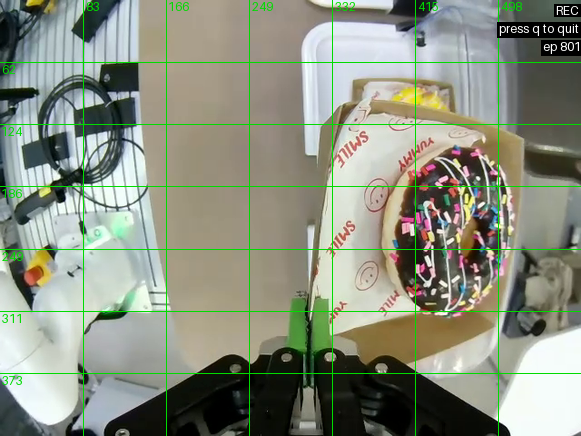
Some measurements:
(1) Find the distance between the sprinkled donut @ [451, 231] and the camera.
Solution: Around 5.7in.
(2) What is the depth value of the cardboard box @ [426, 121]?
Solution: Its depth is about 6.1in.
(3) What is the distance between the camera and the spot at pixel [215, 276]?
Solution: Looks like 20.4in.
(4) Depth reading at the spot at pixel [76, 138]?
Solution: Maybe 23.2in.
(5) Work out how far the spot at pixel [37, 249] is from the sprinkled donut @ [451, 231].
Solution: ~35.2in
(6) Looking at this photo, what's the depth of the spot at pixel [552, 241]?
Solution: The depth is 52.9in.
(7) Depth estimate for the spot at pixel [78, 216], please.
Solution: It's roughly 24.9in from the lens.
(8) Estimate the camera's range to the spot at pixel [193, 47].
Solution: The spot at pixel [193, 47] sits about 16.2in away.
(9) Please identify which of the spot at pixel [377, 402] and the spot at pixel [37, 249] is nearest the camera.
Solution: The spot at pixel [377, 402] is nearer.
